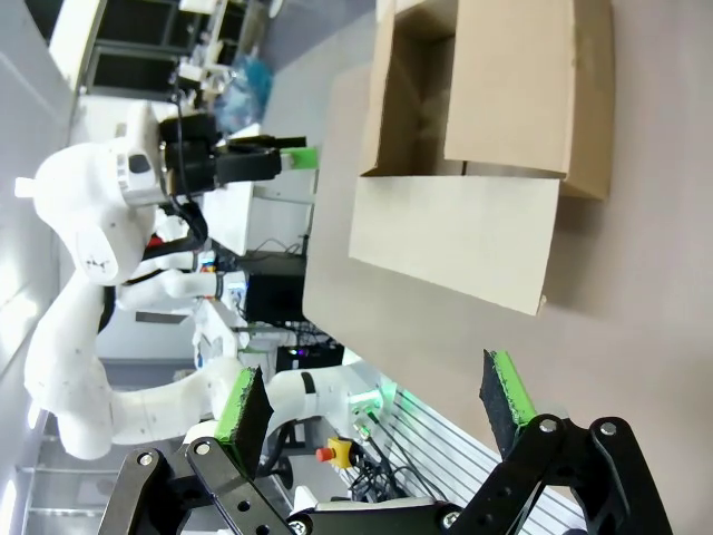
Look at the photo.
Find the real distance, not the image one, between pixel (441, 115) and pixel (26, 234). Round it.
428 cm.
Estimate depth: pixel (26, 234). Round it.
309 cm.
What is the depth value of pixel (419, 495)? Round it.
79 cm.
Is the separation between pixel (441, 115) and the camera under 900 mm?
Yes.
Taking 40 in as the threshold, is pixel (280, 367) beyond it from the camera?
Yes.
